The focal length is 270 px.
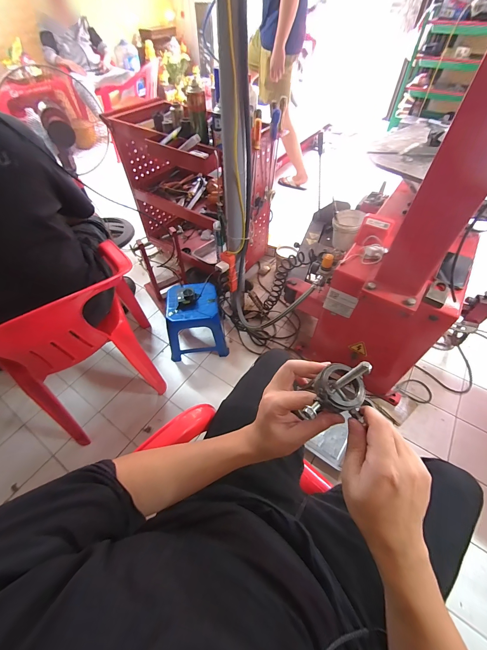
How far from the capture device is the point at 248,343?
1.318 meters

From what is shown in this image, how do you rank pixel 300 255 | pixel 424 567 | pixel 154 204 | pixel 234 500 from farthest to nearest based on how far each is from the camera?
1. pixel 154 204
2. pixel 300 255
3. pixel 234 500
4. pixel 424 567

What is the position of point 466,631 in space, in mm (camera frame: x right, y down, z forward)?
(615, 846, 740)

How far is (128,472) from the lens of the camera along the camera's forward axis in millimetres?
347

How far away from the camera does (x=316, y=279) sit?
910 millimetres

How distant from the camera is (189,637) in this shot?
0.577ft

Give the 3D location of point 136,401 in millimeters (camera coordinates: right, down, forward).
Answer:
(-465, 332, 1159)

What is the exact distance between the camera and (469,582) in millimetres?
793

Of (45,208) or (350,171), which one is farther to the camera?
(350,171)

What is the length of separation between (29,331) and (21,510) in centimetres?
42.4

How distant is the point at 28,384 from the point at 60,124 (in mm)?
1379

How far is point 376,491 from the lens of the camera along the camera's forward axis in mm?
236

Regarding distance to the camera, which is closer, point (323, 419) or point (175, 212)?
point (323, 419)

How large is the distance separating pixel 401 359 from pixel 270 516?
2.996 ft

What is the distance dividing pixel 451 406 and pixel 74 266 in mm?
1498

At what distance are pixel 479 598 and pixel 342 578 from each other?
30.45 inches

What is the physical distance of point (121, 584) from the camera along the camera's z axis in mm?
195

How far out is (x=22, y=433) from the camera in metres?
1.100

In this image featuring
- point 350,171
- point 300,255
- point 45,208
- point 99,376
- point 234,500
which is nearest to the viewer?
point 234,500

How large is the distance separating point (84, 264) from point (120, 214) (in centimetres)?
139.9

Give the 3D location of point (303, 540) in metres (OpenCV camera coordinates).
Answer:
(0.088, 0.317, 0.394)

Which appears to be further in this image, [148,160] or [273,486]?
[148,160]

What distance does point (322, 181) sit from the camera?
233.7cm
